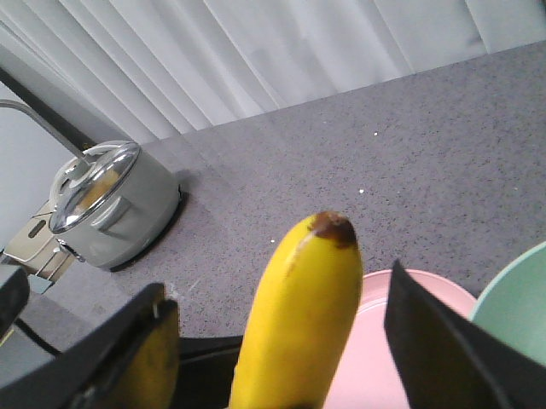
Please provide the x, y, z coordinates, in millimetres, of the banana in a frame centered at the closed fingertips of the gripper and aligned with the camera (x right, y up, z backward). Answer: [9, 4, -7]
